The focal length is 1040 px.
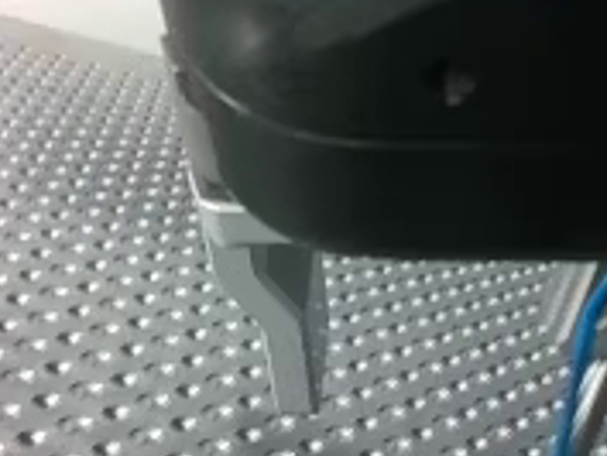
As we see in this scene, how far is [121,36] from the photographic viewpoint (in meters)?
1.15

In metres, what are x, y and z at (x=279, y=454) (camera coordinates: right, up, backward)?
(-0.008, -0.070, -0.319)

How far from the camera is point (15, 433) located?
0.30m

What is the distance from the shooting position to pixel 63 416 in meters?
0.31

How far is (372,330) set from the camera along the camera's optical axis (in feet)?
1.37

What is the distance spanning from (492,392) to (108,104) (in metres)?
0.31

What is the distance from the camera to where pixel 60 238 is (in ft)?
1.40

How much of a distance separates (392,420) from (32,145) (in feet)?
0.80

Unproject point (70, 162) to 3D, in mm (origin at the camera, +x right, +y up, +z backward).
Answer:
(-107, 29, -508)

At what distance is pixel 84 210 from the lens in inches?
18.07

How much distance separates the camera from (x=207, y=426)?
1.059 feet

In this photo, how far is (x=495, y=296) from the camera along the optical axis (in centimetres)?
48.4

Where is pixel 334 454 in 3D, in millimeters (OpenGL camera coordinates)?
(9, -71, -325)

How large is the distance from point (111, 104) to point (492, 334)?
10.83 inches

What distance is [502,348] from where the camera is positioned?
0.43 metres
